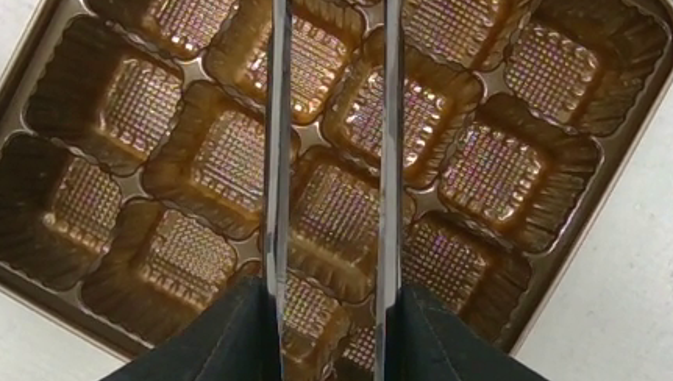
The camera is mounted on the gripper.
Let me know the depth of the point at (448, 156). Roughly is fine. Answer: approximately 26 centimeters
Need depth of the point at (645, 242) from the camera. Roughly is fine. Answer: approximately 27 centimeters
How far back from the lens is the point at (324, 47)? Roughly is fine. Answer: approximately 26 centimeters
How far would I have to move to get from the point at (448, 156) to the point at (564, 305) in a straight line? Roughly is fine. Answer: approximately 8 centimeters
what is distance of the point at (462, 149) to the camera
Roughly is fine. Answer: approximately 26 centimeters
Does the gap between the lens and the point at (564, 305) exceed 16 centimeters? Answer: yep
